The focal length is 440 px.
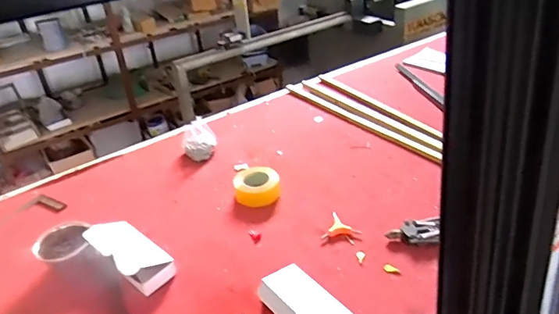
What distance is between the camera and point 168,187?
1.378 m

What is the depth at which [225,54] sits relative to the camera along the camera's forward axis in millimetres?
2616

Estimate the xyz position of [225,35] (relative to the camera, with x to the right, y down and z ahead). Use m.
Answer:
(-0.319, -0.713, 2.606)

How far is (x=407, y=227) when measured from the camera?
110.5 cm

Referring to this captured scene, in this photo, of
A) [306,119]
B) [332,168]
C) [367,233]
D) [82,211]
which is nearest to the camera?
[367,233]

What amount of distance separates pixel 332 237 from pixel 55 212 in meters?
0.818

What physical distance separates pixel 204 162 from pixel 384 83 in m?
0.887

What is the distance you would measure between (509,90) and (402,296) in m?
0.602

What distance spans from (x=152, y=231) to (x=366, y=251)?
1.846ft

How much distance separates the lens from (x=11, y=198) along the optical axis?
1405 millimetres

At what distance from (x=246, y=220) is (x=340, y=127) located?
60.3 centimetres

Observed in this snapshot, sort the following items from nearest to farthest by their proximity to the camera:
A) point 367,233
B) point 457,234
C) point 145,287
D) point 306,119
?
1. point 457,234
2. point 145,287
3. point 367,233
4. point 306,119

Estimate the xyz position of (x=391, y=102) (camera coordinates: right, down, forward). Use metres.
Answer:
(0.445, -0.215, 1.762)

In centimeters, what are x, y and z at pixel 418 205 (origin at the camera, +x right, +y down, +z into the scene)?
(37.5, 13.2, 120.0)

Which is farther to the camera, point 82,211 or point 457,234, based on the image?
point 82,211

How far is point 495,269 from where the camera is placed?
606 millimetres

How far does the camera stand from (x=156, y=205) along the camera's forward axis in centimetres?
127.2

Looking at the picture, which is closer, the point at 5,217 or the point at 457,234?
the point at 457,234

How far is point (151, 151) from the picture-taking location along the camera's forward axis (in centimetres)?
157.2

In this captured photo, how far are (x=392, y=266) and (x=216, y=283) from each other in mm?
410

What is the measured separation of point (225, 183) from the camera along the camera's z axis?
1388 mm

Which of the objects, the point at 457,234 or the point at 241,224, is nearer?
the point at 457,234

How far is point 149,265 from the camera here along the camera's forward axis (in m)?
1.004
